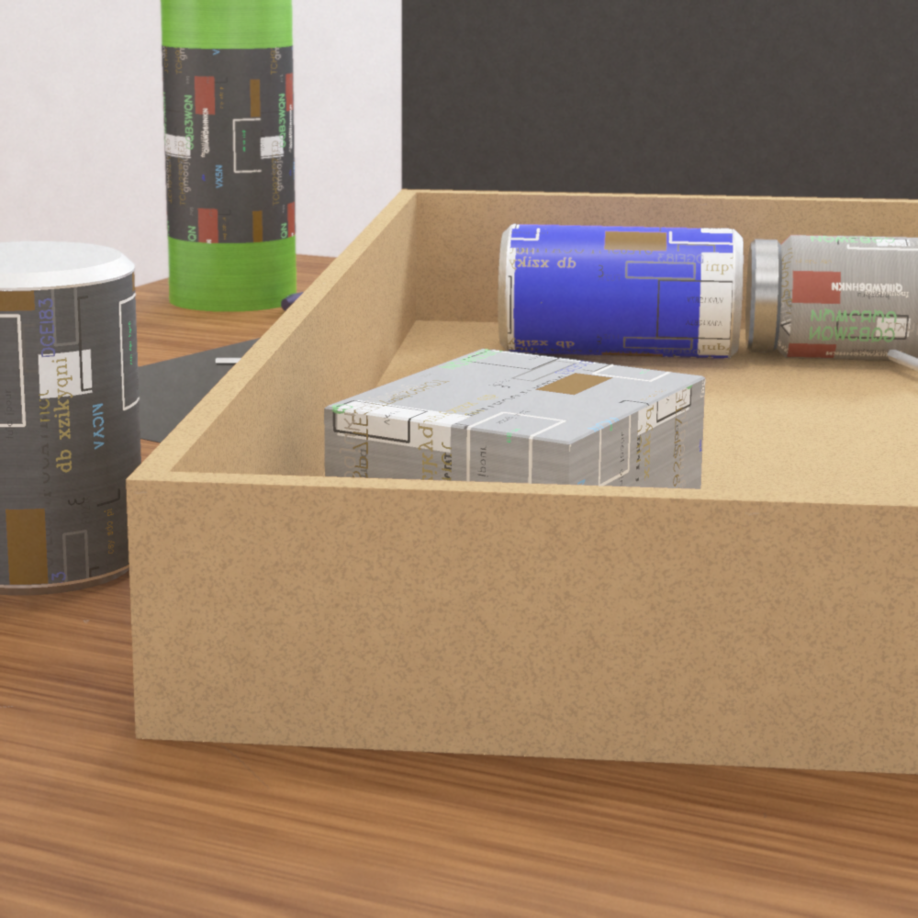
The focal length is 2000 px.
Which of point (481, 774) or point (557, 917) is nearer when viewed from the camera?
point (557, 917)

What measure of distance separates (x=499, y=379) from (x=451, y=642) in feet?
0.712

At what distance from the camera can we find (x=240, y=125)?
3.726 feet

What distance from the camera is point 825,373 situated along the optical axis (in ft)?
3.285

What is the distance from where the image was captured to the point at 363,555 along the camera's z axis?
21.18 inches

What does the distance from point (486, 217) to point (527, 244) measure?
10.0 cm

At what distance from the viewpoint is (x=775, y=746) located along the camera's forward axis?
0.541 meters

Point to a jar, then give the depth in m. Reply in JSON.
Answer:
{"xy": [833, 296], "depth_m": 0.997}

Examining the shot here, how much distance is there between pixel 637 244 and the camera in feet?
3.302

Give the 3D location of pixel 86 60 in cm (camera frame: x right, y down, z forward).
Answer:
(-74.0, -79.3, 397.8)

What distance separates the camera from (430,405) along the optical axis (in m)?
0.703

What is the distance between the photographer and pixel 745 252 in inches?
43.17

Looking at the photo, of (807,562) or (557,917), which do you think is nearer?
(557,917)

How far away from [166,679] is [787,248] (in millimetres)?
548

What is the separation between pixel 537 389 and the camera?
728mm

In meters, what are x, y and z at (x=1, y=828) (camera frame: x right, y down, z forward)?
(-0.115, 0.093, 0.504)

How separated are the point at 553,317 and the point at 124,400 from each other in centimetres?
36.9

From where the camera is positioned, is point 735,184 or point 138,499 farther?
point 735,184
